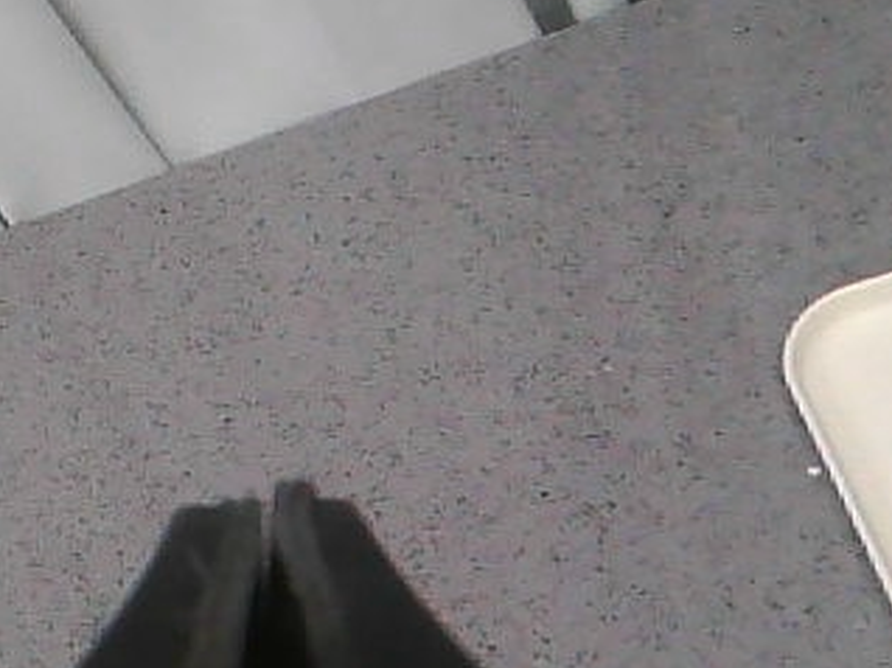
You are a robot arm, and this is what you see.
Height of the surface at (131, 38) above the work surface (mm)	76
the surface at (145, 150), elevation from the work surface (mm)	16
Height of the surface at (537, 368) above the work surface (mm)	0
